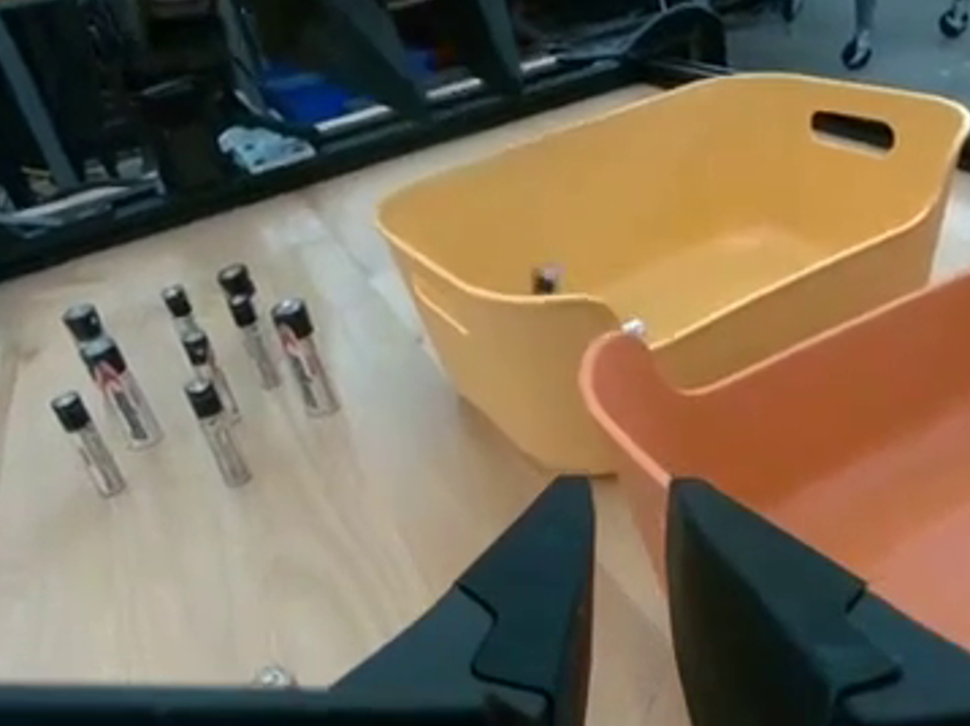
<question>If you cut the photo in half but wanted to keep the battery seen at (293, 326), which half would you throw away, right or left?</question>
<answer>right</answer>
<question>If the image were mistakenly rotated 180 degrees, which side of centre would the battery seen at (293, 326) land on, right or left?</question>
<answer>right</answer>
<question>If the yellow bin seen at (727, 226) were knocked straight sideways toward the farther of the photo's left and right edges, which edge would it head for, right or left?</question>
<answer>left</answer>
